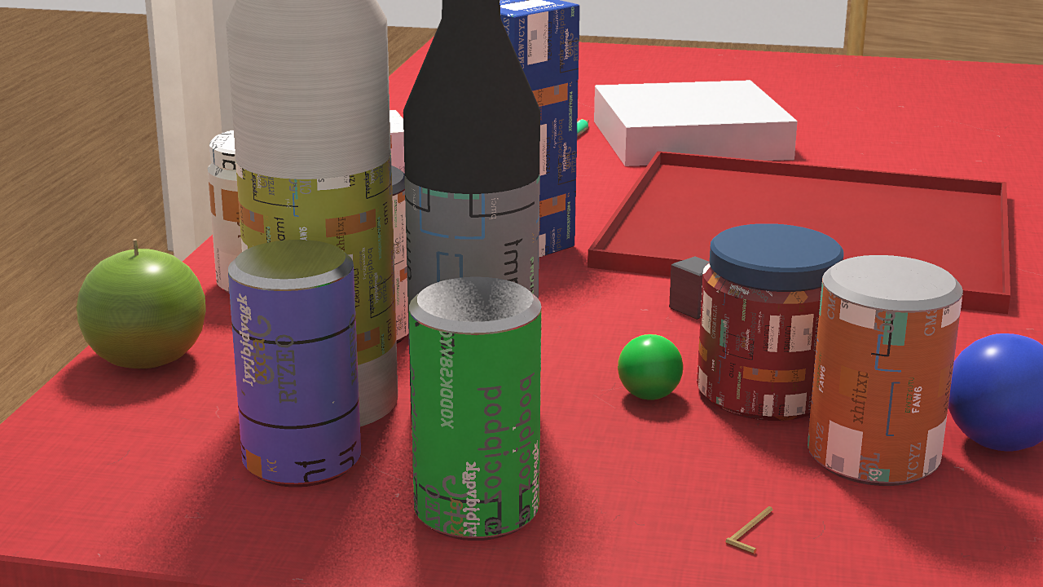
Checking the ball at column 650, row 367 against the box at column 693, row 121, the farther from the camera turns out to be the box.
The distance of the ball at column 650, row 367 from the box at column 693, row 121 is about 50.7 cm.
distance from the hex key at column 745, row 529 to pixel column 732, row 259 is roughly 16.9 cm
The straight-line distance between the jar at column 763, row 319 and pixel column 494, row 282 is 18.1 cm.
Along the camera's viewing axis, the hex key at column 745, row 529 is 76.7 cm out.
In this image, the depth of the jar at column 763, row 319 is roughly 85.5 cm.
